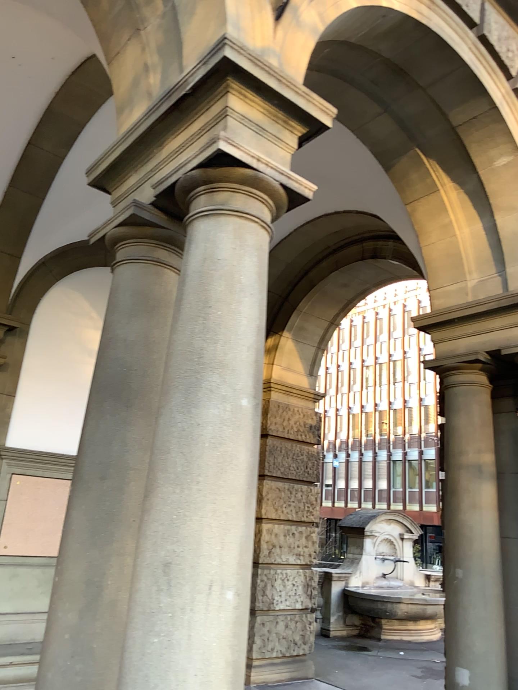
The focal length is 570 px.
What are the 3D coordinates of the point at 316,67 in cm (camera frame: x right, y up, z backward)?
(41, 191, -404)

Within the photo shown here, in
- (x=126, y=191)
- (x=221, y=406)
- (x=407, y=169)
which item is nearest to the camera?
(x=221, y=406)

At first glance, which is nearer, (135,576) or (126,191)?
(135,576)

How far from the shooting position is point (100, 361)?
8.73 feet

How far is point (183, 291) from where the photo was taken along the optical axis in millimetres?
2201

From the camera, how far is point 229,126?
2.32 meters

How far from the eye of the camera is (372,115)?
4.39 metres

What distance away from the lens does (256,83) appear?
235cm

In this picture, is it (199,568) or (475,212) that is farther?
(475,212)

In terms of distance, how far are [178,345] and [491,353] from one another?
3.05m

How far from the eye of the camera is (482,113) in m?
4.15

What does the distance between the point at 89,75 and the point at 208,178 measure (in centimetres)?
292

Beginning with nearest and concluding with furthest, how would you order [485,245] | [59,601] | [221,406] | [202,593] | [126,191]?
[202,593] < [221,406] < [59,601] < [126,191] < [485,245]

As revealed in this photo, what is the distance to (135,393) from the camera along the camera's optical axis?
258 cm

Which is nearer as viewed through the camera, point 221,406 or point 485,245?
point 221,406

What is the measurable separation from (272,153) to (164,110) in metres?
0.61

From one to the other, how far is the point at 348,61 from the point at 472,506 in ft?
10.9

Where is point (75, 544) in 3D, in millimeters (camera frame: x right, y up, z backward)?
(-754, -856, -2365)

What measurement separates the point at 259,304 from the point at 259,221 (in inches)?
14.2

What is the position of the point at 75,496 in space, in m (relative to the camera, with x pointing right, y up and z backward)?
(-0.78, -0.68, -2.44)

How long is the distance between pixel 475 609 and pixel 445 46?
388cm

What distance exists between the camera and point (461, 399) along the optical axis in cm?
450

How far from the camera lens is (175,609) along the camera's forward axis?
1797 millimetres
